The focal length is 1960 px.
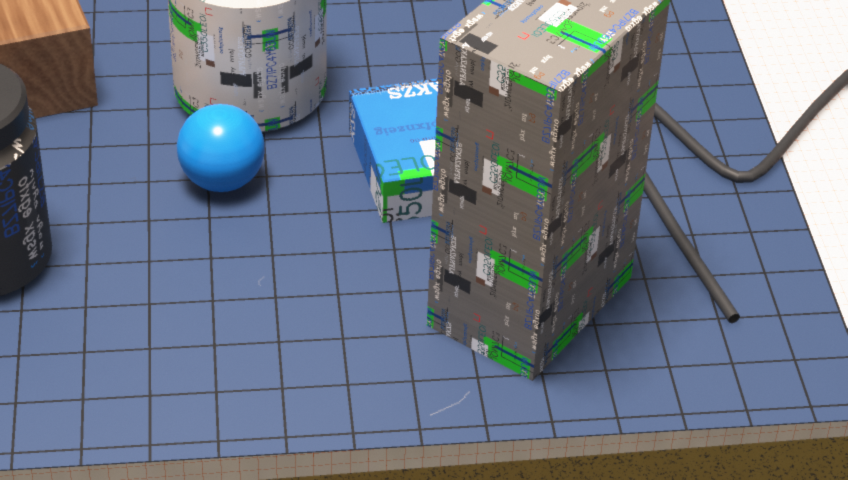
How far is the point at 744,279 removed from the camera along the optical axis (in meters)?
0.931

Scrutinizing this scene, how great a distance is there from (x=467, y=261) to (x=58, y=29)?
259 millimetres

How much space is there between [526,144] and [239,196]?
21.6 cm

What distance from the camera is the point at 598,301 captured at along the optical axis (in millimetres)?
904

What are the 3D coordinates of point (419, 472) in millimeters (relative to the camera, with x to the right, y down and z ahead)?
(-4, 210, 1769)

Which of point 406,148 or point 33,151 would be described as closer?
point 33,151

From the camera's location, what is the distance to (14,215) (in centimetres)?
87.4

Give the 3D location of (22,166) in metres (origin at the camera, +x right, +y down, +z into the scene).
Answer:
(-0.177, -0.032, 0.864)

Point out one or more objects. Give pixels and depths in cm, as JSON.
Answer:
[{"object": "ball", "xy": [220, 147], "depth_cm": 93.6}]

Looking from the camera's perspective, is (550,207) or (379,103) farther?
(379,103)

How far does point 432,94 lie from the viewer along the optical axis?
38.76 inches

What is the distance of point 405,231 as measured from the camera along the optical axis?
0.948m

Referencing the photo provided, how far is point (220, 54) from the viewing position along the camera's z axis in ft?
3.153

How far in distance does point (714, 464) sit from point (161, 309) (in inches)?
38.60

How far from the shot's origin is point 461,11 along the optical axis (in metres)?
1.086

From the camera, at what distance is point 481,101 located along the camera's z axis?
796 millimetres

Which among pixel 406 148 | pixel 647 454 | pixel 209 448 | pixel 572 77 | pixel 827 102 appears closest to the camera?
pixel 572 77

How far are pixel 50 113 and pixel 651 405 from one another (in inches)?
13.81
